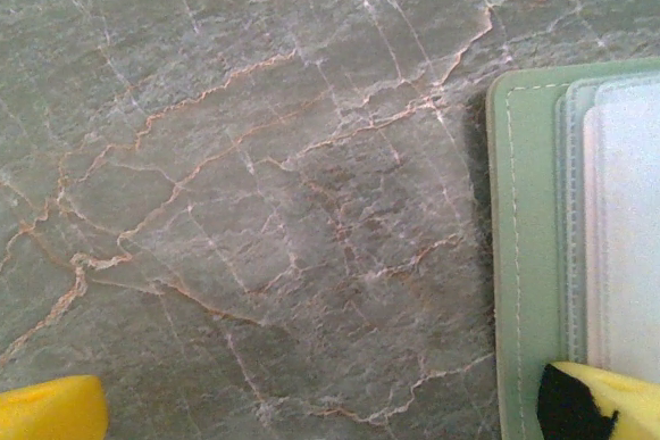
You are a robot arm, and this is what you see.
Q1. To center the gripper's aim on the wallet at column 585, row 139, which vertical direction in the camera picture? Tell me briefly.
A1. Up, toward the wallet at column 585, row 139.

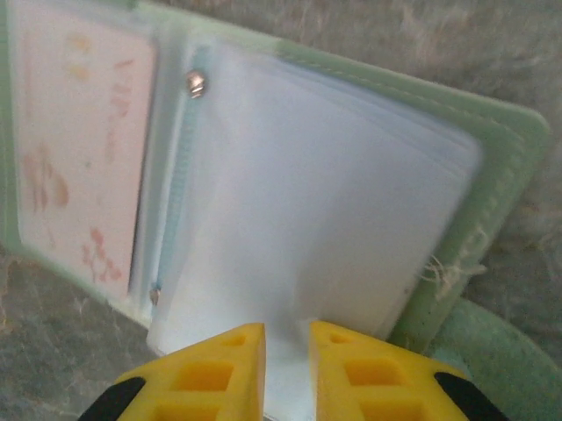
Q2. To center the gripper's aim on the pale pink credit card at column 82, row 72, which vertical direction in the camera picture? Reply in plain English.
A2. Up, toward the pale pink credit card at column 82, row 72.

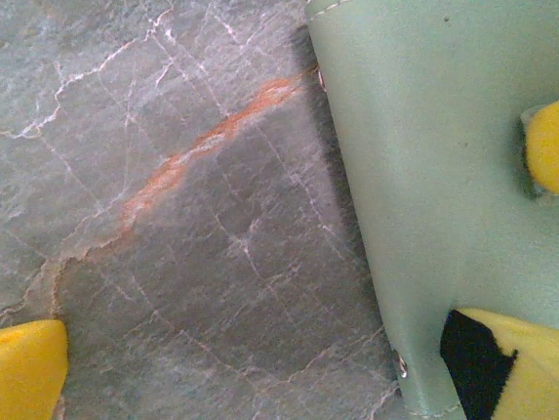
Q3. To center the gripper's aim on the sage-green card holder at column 439, row 44, which vertical direction in the camera picture? Tell me briefly.
A3. Up, toward the sage-green card holder at column 439, row 44.

